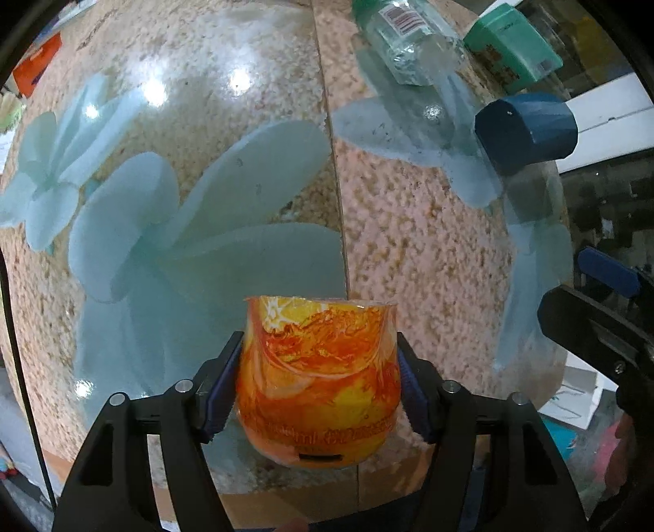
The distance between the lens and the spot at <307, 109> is thirteen centimetres.
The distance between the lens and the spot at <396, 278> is fourteen centimetres.
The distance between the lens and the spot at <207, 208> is twelve centimetres.
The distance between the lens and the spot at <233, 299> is twelve centimetres.
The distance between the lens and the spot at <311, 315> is seven centimetres.
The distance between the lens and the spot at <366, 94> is fourteen centimetres.
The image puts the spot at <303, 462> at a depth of six centimetres.
